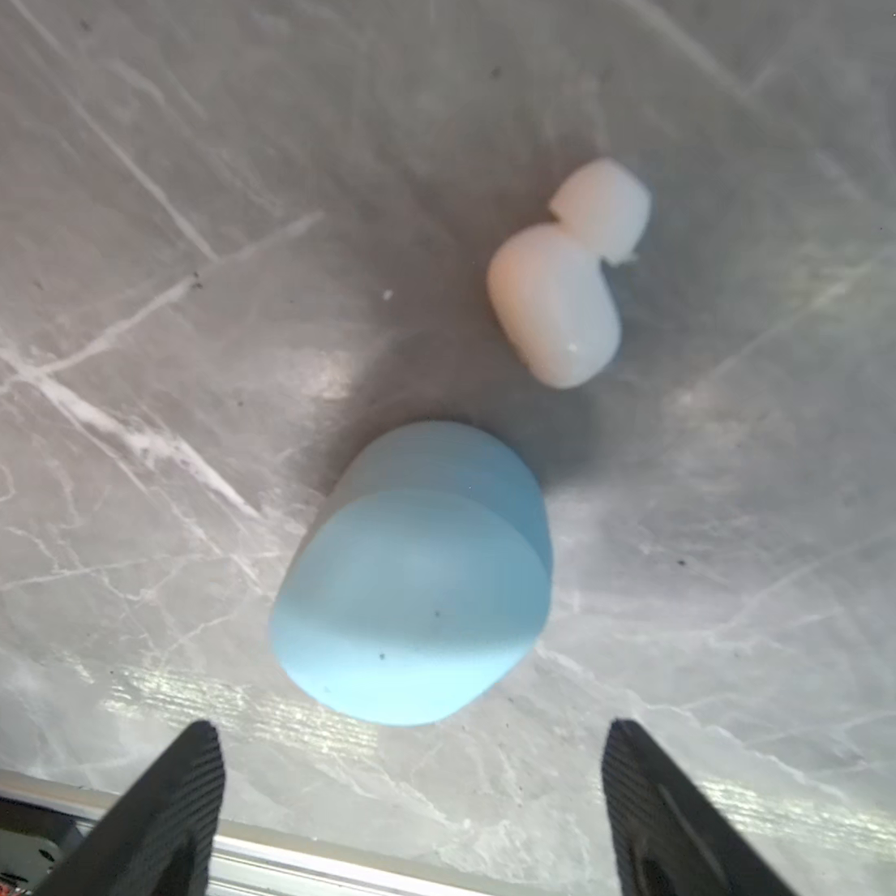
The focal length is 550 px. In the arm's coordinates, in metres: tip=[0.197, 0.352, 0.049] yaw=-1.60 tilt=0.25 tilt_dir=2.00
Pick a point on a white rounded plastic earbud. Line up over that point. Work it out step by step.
White rounded plastic earbud: pixel (556, 311)
Spot straight below the gripper: (416, 703)
Offset right in the image ≈ 0.016 m
Offset up in the image ≈ 0.067 m
Image right, in the arm's axes = (cos(yaw), sin(yaw)) = (cos(-1.60), sin(-1.60)) = (-0.029, -1.000)
Image up, in the arm's axes = (-sin(yaw), cos(yaw)) = (1.000, -0.029)
Move = offset right * image right + offset up * image up = 0.016 * (-0.029, -1.000) + 0.067 * (1.000, -0.029) = (0.067, -0.018) m
Target = tip + move = (0.197, 0.352) + (0.067, -0.018) = (0.264, 0.334) m
Length of the move = sqrt(0.067^2 + (-0.018)^2) = 0.069 m
Lined up already (within 0.02 m)? 0.069 >= 0.02, so no
